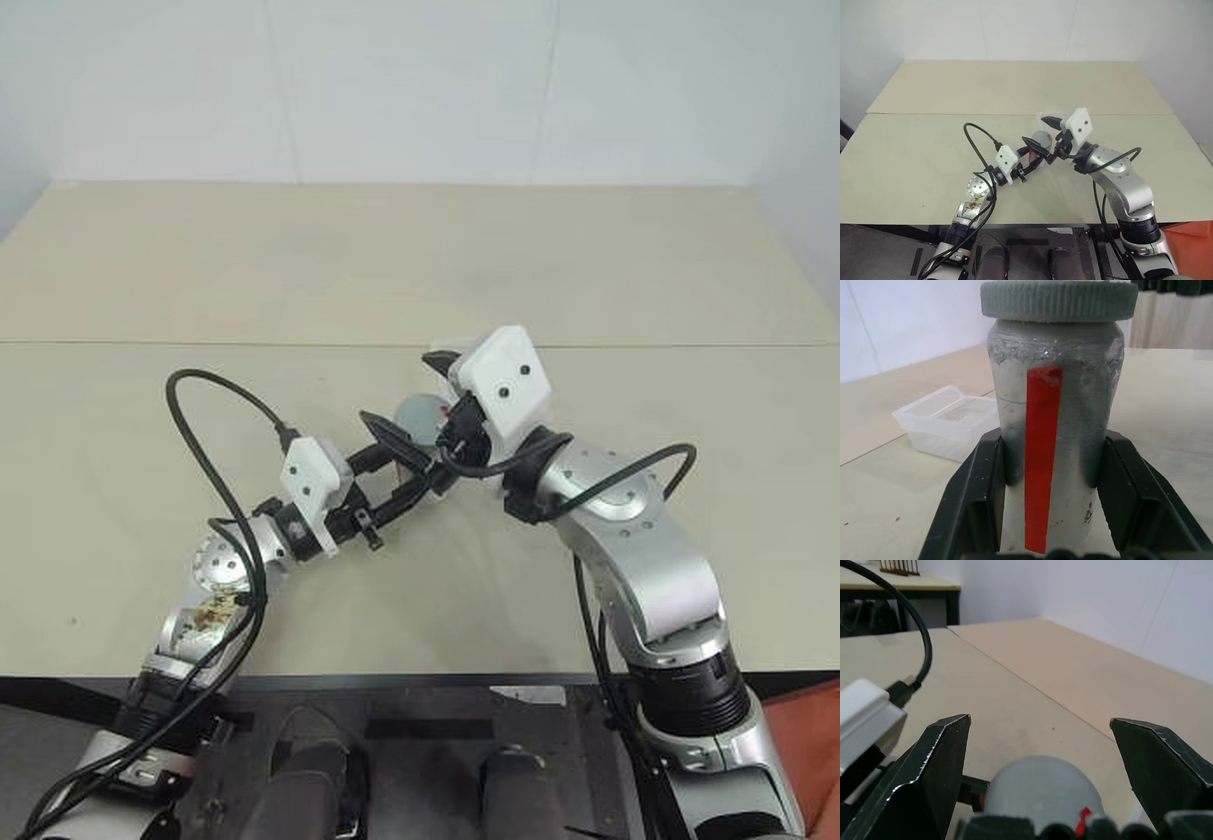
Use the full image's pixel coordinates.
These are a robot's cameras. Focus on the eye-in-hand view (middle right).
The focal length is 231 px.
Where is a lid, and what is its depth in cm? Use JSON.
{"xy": [1058, 300], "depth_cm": 5.5}
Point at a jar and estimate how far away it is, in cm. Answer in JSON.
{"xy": [1053, 449], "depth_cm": 6.9}
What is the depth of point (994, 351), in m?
0.067
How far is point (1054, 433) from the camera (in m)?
0.067
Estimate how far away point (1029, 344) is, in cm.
6.1
